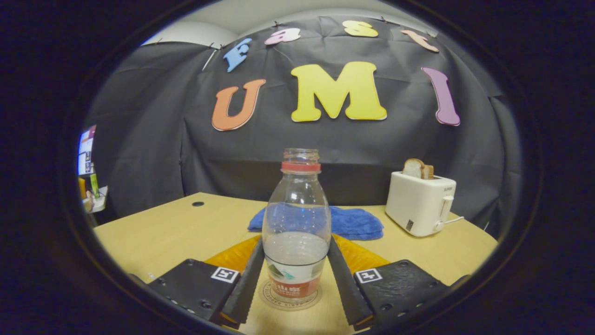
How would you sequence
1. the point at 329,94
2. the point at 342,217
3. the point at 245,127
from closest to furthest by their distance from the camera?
the point at 342,217, the point at 329,94, the point at 245,127

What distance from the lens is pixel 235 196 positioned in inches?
29.18

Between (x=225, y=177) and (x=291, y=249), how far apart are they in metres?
0.751

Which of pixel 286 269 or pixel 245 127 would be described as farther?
pixel 245 127

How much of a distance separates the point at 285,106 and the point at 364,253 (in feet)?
2.165

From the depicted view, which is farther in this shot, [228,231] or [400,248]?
[228,231]

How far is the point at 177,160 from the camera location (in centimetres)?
81.8

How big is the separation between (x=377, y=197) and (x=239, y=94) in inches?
36.53

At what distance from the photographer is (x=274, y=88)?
24.71 inches

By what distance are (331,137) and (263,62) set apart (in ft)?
2.299

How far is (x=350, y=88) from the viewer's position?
486 mm

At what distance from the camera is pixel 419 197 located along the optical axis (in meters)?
0.280

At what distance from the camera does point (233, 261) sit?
84 millimetres

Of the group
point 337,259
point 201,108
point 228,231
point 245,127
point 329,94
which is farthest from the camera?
point 201,108

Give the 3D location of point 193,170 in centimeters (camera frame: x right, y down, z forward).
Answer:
(-73.7, -0.8, 86.4)

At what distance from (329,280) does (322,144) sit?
19.57 inches

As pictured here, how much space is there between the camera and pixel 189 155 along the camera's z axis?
33.42 inches

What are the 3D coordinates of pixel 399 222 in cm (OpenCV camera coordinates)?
(31.0, 17.7, 35.5)

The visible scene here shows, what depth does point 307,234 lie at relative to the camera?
0.106 metres

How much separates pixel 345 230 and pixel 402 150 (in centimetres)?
38.3

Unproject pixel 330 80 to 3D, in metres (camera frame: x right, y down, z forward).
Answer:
(0.135, -0.431, 0.514)

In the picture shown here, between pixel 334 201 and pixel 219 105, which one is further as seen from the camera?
pixel 219 105

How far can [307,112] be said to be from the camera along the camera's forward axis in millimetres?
567
